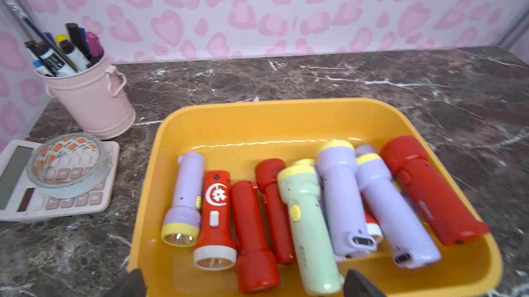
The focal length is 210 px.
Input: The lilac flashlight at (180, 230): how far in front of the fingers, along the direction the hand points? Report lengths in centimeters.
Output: 11.3 cm
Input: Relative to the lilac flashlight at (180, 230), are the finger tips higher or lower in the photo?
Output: lower
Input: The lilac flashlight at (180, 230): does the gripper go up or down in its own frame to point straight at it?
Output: down
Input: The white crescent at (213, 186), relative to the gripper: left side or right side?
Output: left
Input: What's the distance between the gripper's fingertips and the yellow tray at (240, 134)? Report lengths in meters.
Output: 0.265 m
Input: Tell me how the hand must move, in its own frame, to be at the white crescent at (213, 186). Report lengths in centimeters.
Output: 3.9 cm to the left, 6.4 cm down and 17.0 cm forward
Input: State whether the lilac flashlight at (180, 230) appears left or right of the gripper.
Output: left
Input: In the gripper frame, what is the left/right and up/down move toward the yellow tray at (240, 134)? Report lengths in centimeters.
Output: 0.5 cm to the left and 3.1 cm down
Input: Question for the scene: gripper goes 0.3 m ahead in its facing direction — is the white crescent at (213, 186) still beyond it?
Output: no
